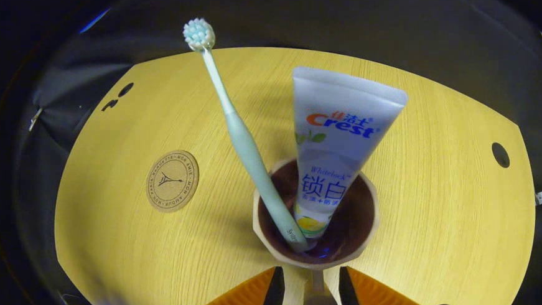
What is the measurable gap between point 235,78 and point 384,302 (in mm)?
407

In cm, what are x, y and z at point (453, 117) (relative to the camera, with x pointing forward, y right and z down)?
(24.6, 31.8, -9.1)

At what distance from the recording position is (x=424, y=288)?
0.424ft

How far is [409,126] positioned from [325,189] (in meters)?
0.24

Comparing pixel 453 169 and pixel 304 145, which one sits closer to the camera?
pixel 304 145

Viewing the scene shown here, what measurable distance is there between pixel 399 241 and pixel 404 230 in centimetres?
1.7

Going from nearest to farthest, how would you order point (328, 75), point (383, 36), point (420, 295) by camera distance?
point (328, 75), point (420, 295), point (383, 36)

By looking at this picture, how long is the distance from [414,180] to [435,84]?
0.867 feet

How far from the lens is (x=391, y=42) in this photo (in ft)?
0.83

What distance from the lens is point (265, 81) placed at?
34.1 cm

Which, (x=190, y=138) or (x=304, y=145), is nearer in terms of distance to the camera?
(x=304, y=145)

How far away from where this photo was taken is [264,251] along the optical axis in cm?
19.7

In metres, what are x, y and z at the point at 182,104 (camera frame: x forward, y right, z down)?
(0.349, -0.171, -0.106)

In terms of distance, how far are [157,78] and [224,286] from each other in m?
0.54

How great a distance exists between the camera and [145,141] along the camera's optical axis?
32.2 centimetres

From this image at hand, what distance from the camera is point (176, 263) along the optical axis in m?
0.20

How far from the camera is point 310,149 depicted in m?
0.10

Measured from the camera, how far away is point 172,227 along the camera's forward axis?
0.23 m

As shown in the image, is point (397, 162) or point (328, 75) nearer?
point (328, 75)

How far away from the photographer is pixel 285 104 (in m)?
0.30

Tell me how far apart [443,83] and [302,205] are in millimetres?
413

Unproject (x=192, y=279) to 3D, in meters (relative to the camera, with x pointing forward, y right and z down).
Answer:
(0.189, -0.109, 0.170)

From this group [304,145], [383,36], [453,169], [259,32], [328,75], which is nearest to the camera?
[328,75]
